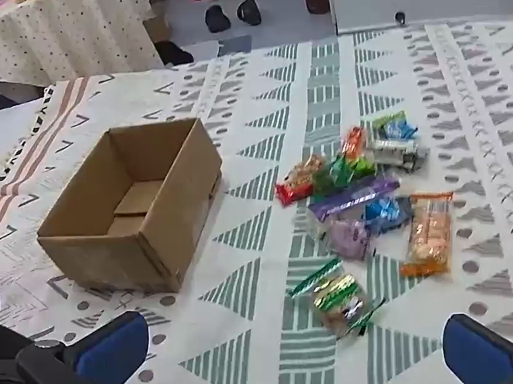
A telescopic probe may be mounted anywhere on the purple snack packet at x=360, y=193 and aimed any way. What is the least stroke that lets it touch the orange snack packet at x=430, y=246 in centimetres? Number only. 2
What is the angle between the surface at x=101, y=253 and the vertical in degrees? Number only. 0
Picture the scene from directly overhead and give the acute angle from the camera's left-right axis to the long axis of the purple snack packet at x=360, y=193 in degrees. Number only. 20
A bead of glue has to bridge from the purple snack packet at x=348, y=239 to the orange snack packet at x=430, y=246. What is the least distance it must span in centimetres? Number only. 4
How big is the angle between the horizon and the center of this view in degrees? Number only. 39
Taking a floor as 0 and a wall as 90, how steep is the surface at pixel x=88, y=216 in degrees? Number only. 88
